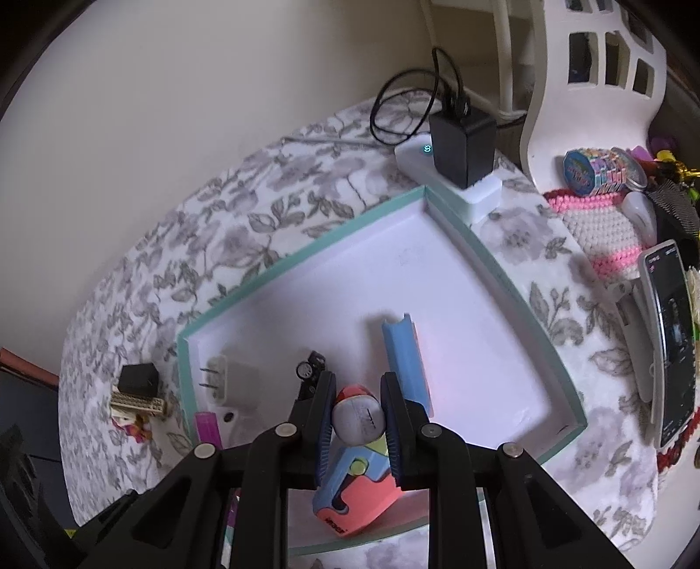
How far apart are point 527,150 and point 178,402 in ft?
1.556

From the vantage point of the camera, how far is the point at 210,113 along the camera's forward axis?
0.319m

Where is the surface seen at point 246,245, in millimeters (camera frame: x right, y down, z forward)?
(-128, -75, 293)

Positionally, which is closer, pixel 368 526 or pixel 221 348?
pixel 368 526

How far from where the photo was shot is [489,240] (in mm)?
210

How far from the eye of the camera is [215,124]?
1.112 feet

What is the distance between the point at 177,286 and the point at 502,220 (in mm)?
401

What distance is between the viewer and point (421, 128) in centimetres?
29.2

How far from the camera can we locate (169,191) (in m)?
0.397

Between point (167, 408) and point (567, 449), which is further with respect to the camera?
point (167, 408)

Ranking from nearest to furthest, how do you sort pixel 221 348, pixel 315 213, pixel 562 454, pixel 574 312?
pixel 562 454 → pixel 574 312 → pixel 221 348 → pixel 315 213

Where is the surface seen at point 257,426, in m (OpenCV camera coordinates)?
(-0.085, 0.102, 0.208)

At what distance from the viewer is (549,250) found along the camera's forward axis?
0.619 feet

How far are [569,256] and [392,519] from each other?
0.257 m

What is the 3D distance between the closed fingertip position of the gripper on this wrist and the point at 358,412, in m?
0.029

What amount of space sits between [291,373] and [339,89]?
461 mm

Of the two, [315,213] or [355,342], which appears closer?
[355,342]

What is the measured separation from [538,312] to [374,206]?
0.183m

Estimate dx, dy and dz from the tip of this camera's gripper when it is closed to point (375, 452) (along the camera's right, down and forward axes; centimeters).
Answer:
(1.2, 5.8, 2.9)

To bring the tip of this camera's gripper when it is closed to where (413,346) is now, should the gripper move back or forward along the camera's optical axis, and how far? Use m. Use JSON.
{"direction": "forward", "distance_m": 0.029}

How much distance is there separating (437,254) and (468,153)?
0.291 feet

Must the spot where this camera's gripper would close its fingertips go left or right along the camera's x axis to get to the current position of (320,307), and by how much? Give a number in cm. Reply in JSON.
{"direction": "left", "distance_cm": 3.1}

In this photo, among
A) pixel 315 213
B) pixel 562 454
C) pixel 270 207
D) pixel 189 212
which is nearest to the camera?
pixel 562 454

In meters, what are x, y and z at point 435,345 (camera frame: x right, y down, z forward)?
(0.059, 0.027, 0.191)

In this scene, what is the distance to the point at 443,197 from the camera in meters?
0.223

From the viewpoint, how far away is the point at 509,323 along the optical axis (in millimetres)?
177

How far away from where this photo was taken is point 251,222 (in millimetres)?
307
